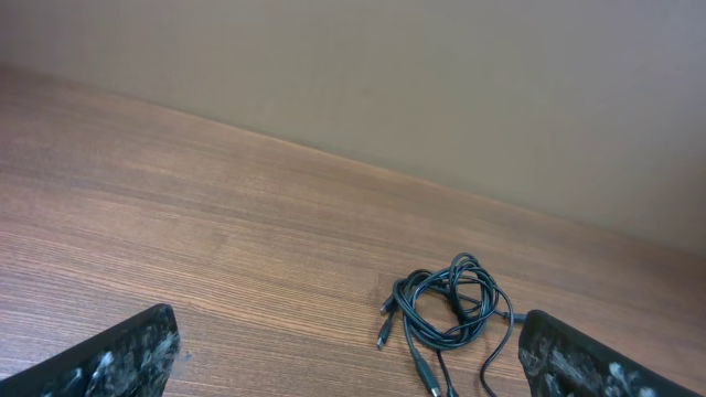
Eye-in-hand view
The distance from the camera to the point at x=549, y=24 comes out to 21.0 inches.
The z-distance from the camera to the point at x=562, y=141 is 24.7 inches.
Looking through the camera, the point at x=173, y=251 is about 12.9 inches away.
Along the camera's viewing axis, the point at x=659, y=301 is 20.7 inches out.
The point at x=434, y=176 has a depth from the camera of 26.0 inches.
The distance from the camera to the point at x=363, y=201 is 20.2 inches.
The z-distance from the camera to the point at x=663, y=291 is 21.8 inches.
